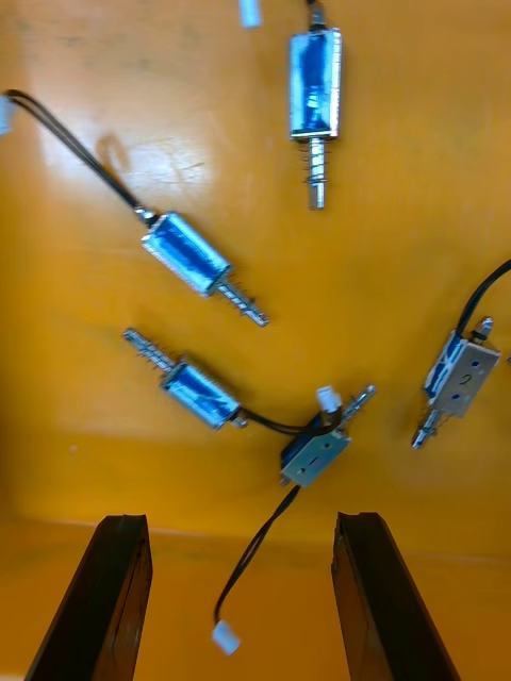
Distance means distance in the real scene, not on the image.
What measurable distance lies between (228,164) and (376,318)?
0.267 ft

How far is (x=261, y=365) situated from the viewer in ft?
0.568

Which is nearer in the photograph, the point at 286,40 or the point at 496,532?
the point at 286,40

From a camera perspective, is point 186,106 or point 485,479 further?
point 485,479

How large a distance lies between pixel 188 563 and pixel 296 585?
0.049 meters

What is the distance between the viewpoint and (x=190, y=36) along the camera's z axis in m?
0.138

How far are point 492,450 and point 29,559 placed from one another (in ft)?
0.691

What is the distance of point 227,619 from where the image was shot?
0.546ft

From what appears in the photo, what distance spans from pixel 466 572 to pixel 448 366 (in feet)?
0.361

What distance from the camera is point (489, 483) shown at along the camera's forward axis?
18.7 cm

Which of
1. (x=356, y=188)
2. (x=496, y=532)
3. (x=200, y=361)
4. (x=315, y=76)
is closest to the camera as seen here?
(x=315, y=76)

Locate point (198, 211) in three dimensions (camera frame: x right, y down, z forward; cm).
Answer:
(-1.7, -4.4, 15.5)

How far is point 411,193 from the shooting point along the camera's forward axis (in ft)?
0.494

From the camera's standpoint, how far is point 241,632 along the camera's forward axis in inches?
6.39

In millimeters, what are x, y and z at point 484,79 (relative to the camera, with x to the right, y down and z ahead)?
(81, -84, 139)

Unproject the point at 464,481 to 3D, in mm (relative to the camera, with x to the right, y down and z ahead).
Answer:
(99, 68, 187)

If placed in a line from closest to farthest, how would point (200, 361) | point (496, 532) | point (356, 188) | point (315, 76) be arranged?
1. point (315, 76)
2. point (356, 188)
3. point (200, 361)
4. point (496, 532)

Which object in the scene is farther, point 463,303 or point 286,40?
point 463,303

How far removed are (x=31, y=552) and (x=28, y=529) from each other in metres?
0.014

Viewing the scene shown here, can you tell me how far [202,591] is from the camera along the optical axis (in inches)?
6.99

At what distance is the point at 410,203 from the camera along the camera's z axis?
0.152 m

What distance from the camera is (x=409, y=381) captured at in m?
0.173

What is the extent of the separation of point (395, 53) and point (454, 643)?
22.0 cm
